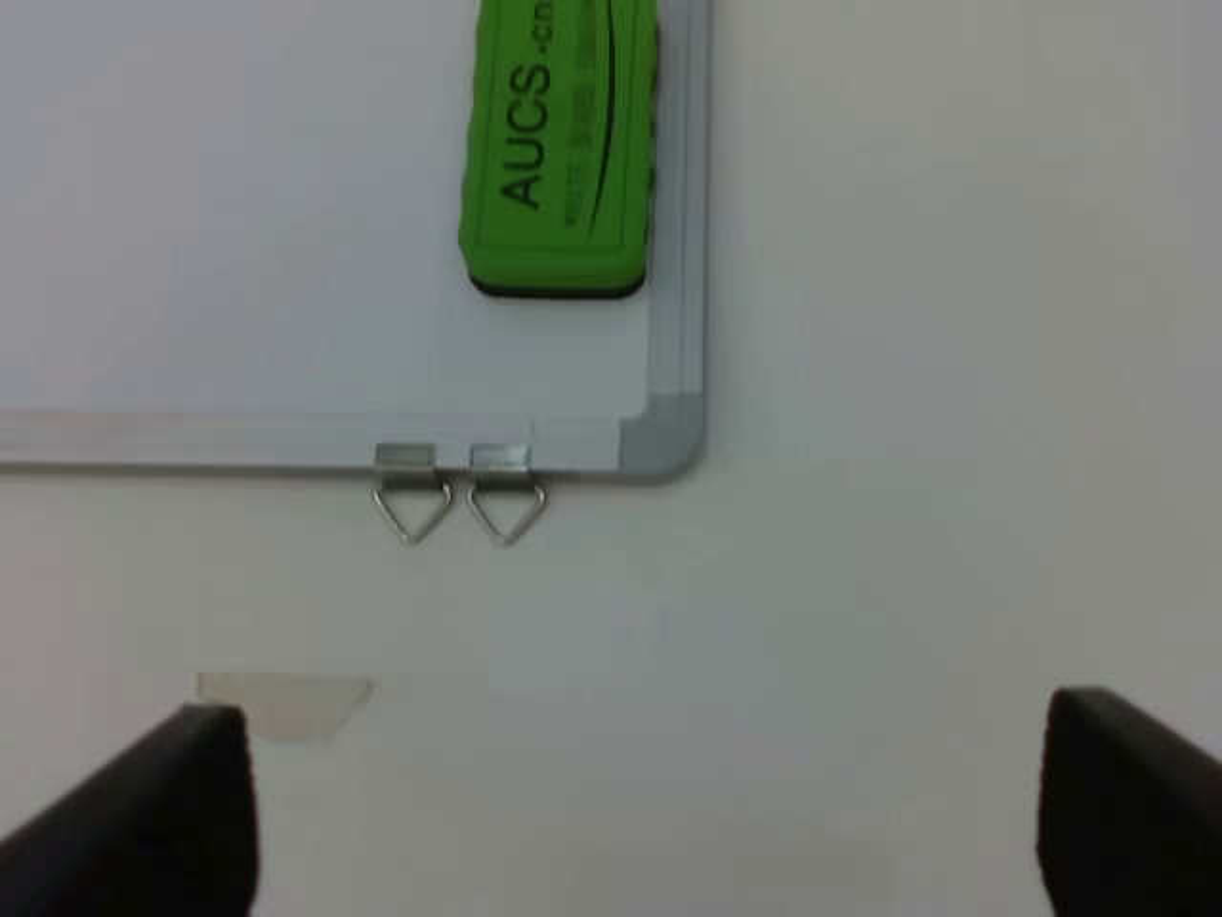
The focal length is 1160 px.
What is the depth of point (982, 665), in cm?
34.4
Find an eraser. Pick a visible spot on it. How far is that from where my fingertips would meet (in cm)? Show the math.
Where the fingertips would meet: at (639, 750), depth ≈ 12.0 cm
Eraser: at (558, 144), depth ≈ 37.2 cm
Ahead = object depth − fingertip depth = 37.2 − 12.0 = 25.2 cm
Right of the fingertips ≈ -2.1 cm
Down from the fingertips ≈ -13.1 cm
Straight-line distance = √(ahead² + right² + down²) = √(25.2² + (-2.1)² + (-13.1)²) = 28.5 cm
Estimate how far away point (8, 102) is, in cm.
40.7
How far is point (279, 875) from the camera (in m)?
0.108
